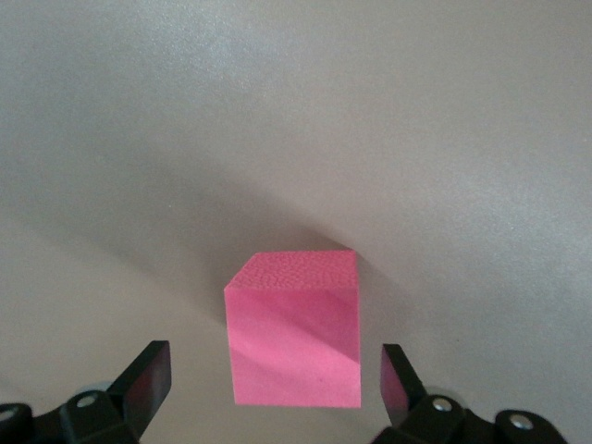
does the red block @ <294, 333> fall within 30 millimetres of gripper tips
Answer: Yes
